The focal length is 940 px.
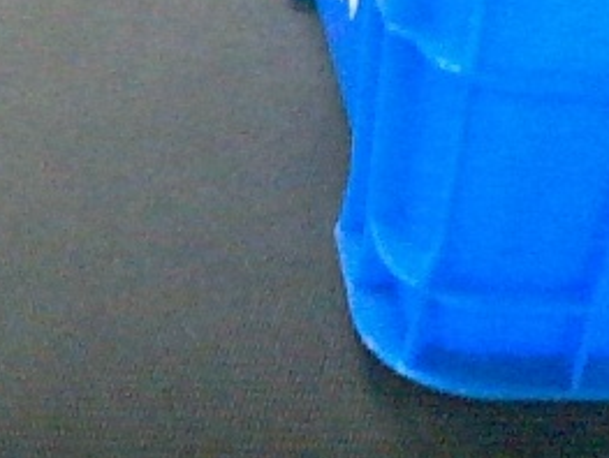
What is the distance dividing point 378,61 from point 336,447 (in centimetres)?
9.6

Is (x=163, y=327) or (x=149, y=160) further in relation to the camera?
(x=149, y=160)

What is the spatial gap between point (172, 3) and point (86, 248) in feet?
0.687

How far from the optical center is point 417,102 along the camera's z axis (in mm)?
209

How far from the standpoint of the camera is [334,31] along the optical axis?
0.390m

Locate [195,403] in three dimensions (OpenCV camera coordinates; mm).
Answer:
(-28, 45, 243)

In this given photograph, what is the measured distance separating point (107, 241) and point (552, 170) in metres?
0.146

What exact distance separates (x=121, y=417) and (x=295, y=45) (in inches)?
9.12

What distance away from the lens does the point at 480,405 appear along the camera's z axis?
0.812ft

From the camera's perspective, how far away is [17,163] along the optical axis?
1.070ft

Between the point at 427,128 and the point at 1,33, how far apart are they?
0.278 m

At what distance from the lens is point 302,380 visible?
25.2cm

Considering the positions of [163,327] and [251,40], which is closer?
[163,327]

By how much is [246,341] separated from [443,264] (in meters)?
0.066

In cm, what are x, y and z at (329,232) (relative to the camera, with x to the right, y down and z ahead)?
(0.8, 0.1, 30.3)

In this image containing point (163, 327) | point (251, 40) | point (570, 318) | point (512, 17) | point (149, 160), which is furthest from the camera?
point (251, 40)

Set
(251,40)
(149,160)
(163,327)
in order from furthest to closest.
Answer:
(251,40)
(149,160)
(163,327)

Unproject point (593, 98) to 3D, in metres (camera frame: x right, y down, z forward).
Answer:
(0.057, -0.026, 0.191)

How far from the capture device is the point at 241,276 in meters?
0.282

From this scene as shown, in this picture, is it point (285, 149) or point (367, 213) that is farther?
point (285, 149)

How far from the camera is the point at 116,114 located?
36.0cm

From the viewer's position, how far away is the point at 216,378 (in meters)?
0.250

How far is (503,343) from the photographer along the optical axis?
239mm
